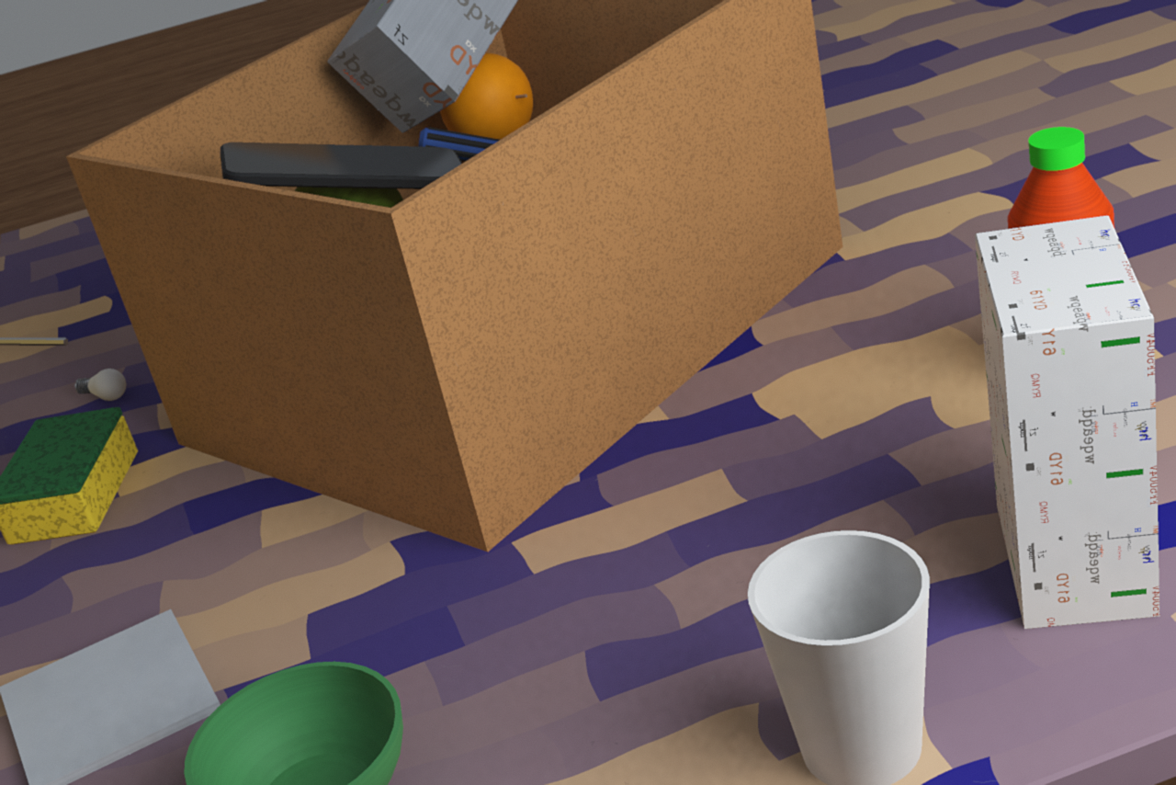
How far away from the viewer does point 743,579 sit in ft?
2.824

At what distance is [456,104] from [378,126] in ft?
0.230

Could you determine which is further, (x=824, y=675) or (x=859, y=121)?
(x=859, y=121)

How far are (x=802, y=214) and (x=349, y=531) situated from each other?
0.393 m

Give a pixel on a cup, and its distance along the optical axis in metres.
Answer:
[853, 679], 0.669 metres

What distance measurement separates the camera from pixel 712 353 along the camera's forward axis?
1069 mm

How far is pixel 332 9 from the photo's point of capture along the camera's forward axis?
16.521 feet

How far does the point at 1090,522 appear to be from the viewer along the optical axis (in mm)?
746

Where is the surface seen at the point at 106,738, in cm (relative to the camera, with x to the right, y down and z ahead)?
(-25.6, 18.3, 84.3)

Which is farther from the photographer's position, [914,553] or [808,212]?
[808,212]

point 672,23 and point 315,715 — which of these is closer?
point 315,715

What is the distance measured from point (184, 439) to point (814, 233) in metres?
0.468

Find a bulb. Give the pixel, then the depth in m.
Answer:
[103, 384], 1.179 m

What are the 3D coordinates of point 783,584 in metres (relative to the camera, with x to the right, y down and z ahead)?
(0.089, 0.087, 0.721)

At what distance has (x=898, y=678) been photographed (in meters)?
0.677

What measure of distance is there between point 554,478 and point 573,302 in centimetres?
10.8

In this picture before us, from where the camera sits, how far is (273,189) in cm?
88.3

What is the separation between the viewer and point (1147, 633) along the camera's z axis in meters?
0.764

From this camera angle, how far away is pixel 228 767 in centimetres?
78.1
